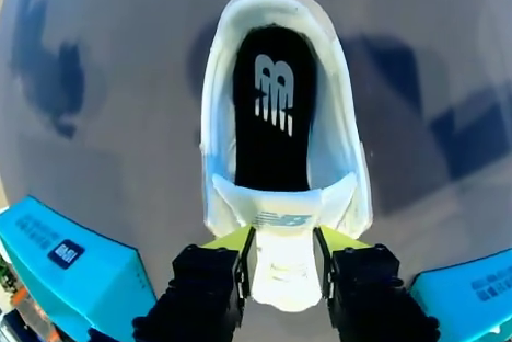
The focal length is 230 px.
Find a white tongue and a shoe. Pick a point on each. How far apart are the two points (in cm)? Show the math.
White tongue: pixel (297, 292), depth ≈ 16.9 cm
Shoe: pixel (282, 154), depth ≈ 17.8 cm
Difference across the image ≈ 12.2 cm
Depth difference = 17.8 − 16.9 = 0.9 cm
Total distance = √(difference across the image² + depth difference²) = √(12.2² + 0.9²) = 12.2 cm
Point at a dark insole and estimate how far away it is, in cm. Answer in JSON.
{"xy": [275, 64], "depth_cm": 15.8}
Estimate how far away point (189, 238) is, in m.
0.243
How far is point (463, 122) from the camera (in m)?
0.207
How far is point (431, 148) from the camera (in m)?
0.214
